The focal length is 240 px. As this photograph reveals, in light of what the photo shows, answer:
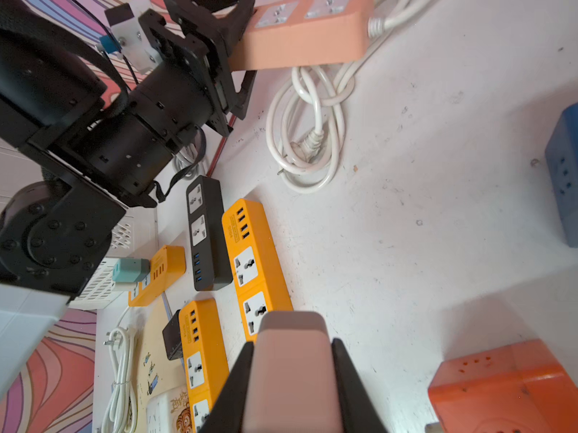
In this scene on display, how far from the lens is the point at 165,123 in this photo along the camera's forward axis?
21.6 centimetres

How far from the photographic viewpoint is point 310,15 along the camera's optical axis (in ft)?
0.641

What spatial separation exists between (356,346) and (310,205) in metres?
0.139

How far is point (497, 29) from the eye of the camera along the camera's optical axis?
7.40 inches

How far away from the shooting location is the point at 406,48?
233 millimetres

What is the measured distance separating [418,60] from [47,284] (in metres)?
0.353

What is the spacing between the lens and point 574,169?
4.43 inches

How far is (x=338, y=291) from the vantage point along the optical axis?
23.5cm

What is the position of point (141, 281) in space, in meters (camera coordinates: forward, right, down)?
(0.446, -0.268, 0.111)

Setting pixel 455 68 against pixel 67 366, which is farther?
pixel 67 366

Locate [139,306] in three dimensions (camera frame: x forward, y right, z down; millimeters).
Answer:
(470, -285, 161)

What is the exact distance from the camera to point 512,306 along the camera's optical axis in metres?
0.157

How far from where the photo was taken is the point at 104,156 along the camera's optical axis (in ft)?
0.645

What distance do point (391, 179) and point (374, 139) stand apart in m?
0.045

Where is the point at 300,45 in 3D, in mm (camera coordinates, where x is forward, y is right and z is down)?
(208, 10, -137)

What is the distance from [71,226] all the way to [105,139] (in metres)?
0.068

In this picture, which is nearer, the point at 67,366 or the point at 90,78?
the point at 90,78

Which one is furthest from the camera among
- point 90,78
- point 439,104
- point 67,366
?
point 67,366

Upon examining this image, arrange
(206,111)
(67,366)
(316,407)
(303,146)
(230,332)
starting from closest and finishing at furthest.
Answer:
1. (316,407)
2. (206,111)
3. (303,146)
4. (230,332)
5. (67,366)

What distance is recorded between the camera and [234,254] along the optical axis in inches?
11.66

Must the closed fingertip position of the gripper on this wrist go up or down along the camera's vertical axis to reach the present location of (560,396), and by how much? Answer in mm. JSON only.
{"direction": "down", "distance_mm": 21}

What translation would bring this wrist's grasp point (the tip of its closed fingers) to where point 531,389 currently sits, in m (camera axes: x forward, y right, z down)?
(0.012, 0.107, 0.022)

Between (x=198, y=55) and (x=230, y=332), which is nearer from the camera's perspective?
(x=198, y=55)

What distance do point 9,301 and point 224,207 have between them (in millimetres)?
238

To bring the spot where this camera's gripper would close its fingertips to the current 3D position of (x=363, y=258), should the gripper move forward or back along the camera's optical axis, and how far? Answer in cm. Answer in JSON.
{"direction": "forward", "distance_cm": 13.0}

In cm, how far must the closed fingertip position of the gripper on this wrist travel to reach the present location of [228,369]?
26.6

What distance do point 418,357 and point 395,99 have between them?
211mm
